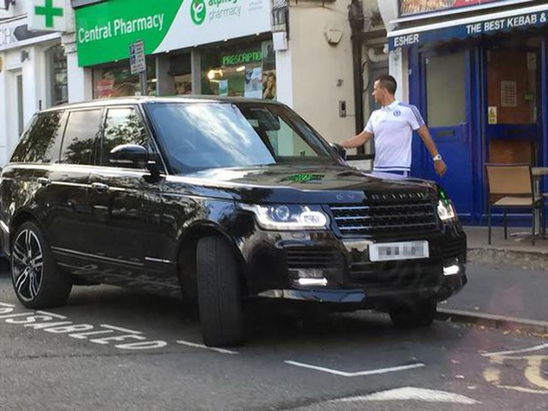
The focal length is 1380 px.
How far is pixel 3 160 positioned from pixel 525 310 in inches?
943

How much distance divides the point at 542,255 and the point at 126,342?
5.78m

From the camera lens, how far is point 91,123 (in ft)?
39.4

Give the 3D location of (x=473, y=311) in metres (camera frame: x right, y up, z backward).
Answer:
(1.67, -0.89, -11.51)

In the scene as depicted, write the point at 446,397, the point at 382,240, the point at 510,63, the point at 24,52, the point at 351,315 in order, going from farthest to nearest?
the point at 24,52
the point at 510,63
the point at 351,315
the point at 382,240
the point at 446,397

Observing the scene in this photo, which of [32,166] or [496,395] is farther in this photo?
[32,166]

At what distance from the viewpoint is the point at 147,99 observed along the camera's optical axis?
36.5 ft

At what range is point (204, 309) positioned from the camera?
9.41 m

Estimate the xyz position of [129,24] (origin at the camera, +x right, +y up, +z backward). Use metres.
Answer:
(-2.72, 3.40, -25.92)

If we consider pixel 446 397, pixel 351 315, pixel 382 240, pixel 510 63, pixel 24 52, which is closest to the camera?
pixel 446 397

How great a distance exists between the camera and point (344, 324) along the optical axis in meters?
11.2

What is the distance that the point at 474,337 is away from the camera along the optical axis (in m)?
10.6

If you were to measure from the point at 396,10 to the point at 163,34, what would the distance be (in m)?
6.85

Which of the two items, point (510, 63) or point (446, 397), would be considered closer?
point (446, 397)

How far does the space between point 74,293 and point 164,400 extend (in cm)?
655

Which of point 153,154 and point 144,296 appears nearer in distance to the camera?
point 153,154

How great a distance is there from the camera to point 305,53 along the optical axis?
70.3 feet

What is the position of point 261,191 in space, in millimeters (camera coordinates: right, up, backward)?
(-87, 92, -9193)

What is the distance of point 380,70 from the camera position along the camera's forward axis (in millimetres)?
21835

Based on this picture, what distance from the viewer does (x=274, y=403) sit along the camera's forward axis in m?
7.54

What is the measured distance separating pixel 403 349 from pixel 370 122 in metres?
4.98

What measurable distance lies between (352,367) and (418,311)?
1.95 m

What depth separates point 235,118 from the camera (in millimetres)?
11204
